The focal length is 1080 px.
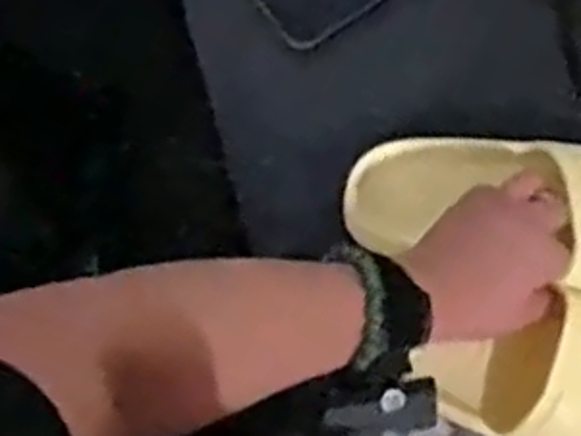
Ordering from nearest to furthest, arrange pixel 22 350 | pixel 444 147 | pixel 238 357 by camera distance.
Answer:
pixel 22 350, pixel 238 357, pixel 444 147

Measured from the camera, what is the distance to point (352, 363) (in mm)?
579

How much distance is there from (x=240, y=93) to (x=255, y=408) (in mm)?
295

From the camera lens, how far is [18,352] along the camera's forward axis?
1.463 feet

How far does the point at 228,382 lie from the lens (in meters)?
0.546

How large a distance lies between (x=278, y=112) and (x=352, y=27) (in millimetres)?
81

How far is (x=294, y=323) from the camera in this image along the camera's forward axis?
1.831 feet

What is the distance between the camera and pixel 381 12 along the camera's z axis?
30.65 inches

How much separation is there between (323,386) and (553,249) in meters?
0.169

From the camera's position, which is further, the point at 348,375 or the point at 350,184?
the point at 350,184

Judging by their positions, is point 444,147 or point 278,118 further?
point 278,118

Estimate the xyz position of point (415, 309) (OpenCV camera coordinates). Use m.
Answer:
(0.068, 0.050, 0.587)

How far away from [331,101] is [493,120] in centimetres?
11.8

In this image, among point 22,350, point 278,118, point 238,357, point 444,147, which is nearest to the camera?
point 22,350

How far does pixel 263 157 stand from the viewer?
788 mm

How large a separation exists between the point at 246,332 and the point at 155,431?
0.066 metres

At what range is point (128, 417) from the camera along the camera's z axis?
0.493 meters

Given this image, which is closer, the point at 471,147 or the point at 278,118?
the point at 471,147

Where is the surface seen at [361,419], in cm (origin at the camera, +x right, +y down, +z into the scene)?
(3.9, 10.9, 59.1)

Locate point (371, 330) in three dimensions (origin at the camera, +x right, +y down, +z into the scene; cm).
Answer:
(4.3, 6.0, 57.4)

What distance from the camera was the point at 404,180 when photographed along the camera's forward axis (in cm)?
70.5

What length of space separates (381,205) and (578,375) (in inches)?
6.49

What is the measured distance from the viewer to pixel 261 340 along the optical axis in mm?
551
